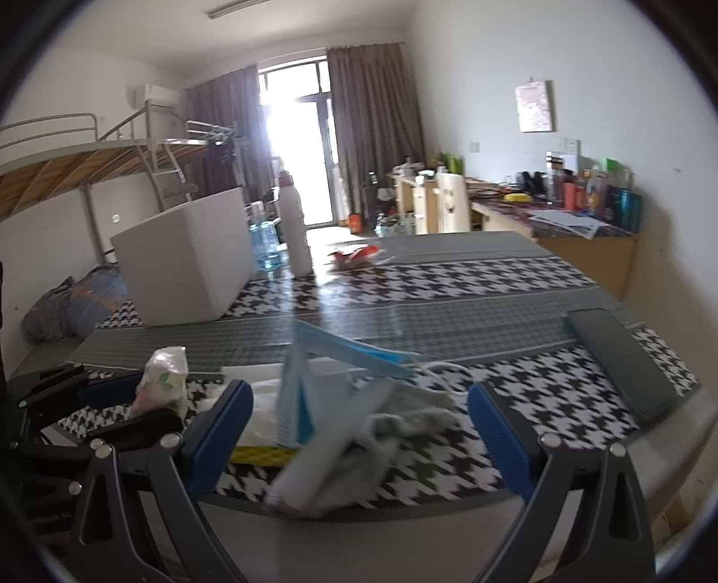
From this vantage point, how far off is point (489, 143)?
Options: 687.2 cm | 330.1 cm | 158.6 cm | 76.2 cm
158.6 cm
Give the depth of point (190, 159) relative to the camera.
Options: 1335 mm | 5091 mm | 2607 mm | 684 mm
2607 mm
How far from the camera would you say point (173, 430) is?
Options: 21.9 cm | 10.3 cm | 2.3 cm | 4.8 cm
10.3 cm
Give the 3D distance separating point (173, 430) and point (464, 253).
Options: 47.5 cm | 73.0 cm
47.5 cm
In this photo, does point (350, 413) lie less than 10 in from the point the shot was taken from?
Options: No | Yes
Yes
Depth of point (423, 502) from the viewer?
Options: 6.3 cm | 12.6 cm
12.6 cm
